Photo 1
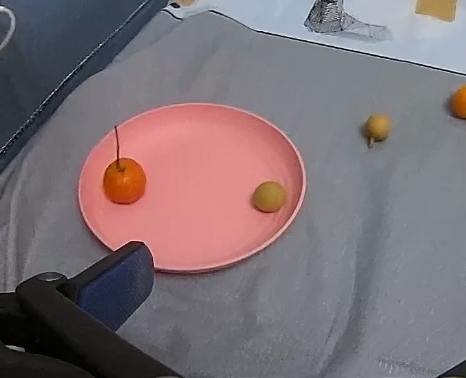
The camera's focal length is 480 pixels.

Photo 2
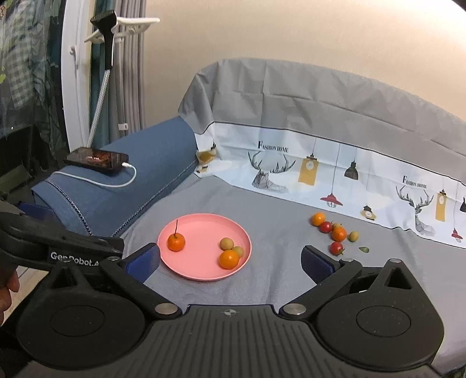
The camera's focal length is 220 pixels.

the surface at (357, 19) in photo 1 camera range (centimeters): 64.4
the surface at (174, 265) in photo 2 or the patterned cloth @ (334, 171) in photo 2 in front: surface at (174, 265) in photo 2
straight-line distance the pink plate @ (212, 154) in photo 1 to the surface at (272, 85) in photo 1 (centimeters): 14.1
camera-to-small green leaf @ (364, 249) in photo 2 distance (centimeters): 48.5
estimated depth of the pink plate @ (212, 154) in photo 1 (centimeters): 46.6
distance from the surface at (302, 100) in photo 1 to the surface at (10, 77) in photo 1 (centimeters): 31.4
